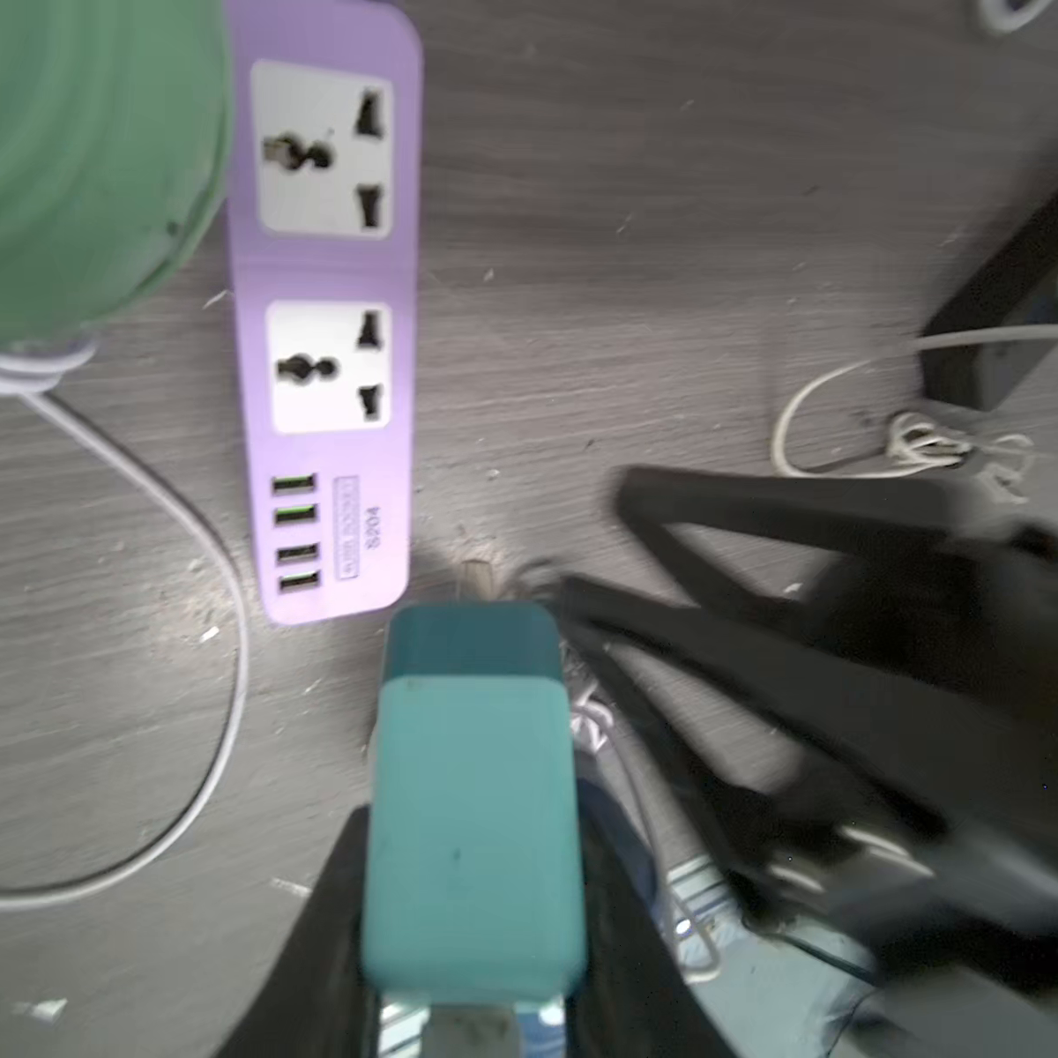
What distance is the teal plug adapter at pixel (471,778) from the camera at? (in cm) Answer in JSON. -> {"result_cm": 6.9}
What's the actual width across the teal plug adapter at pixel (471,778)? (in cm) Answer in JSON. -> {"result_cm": 2.4}
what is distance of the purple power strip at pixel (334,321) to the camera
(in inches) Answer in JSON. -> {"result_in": 6.2}
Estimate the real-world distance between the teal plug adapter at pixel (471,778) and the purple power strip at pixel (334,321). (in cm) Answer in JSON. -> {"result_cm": 12.3}
